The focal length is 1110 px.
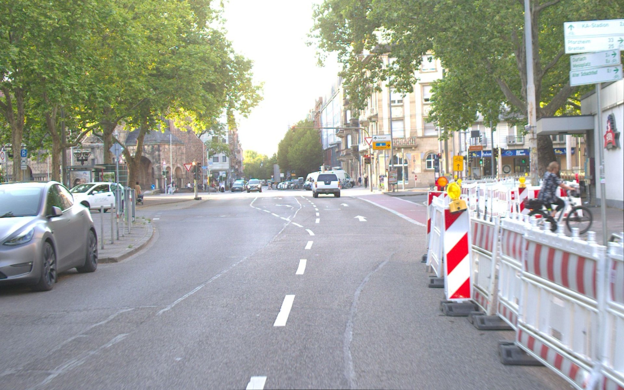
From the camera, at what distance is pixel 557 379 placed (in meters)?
8.27

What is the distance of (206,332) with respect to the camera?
11264 mm

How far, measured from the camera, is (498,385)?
27.7ft

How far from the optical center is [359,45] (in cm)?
5369

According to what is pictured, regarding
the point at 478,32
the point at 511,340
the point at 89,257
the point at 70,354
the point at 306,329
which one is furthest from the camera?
the point at 478,32

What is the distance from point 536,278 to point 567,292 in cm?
96

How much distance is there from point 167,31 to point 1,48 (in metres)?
26.9

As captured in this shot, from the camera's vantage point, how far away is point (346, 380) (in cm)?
854

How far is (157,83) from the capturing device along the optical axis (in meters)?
68.9

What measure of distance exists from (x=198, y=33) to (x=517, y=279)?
70.5m

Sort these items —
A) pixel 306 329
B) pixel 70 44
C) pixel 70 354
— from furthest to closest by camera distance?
pixel 70 44
pixel 306 329
pixel 70 354

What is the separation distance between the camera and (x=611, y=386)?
703 cm

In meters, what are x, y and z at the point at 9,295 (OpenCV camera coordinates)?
(-4.37, 1.51, 16.22)

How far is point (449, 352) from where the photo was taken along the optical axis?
9980 millimetres

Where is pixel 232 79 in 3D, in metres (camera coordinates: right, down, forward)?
(-5.53, -7.96, 79.85)

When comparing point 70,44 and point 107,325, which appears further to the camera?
point 70,44

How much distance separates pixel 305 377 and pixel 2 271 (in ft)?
25.4

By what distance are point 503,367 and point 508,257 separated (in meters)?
2.09

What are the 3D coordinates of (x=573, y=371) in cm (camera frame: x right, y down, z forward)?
(183, 125, 772)

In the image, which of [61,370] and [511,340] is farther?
[511,340]

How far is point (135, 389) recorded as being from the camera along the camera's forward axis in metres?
8.18

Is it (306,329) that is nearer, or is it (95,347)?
(95,347)

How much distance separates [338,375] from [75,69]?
165 ft
